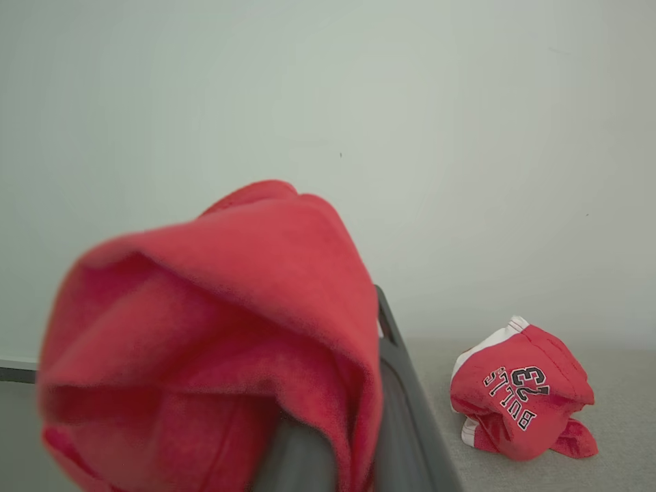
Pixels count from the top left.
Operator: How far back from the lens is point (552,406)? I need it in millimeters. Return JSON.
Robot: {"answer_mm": 272}
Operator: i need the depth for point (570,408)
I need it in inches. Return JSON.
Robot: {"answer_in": 10.9}
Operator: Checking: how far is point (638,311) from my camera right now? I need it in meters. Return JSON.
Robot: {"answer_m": 0.732}
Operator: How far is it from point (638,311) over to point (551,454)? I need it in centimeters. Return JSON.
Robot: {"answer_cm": 72.2}
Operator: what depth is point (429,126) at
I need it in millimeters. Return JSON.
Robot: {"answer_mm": 625}
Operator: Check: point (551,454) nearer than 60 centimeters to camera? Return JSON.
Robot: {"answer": true}
